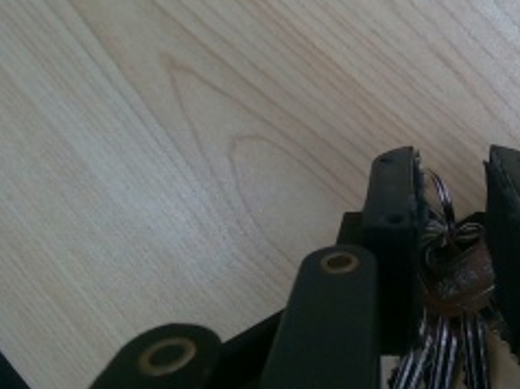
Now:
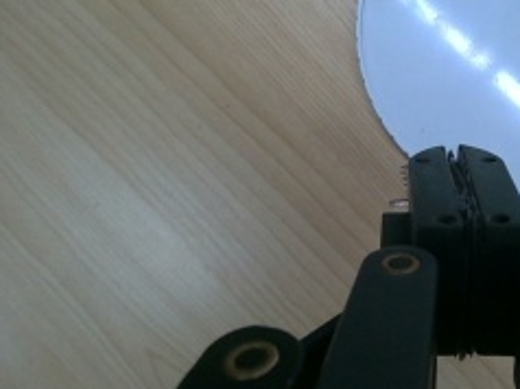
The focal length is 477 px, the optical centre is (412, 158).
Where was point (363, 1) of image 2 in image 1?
out of view
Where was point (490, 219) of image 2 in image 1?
on the gripper
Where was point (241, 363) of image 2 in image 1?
on the gripper
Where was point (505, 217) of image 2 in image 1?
on the gripper
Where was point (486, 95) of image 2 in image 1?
out of view
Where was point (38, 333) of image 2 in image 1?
out of view
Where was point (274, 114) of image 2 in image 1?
out of view
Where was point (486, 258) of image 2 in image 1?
on the gripper
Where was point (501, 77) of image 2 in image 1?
out of view
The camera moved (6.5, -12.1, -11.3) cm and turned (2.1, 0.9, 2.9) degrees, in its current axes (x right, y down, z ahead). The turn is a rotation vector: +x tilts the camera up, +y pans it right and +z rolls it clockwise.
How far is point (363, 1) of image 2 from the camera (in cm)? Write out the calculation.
Match in image 1: out of view, so can't triangulate
Depth by eye ~ 22.3 cm
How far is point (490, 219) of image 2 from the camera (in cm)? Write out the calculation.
Match in image 1: it moves with the camera, so can't triangulate
Depth by eye ~ 8.4 cm
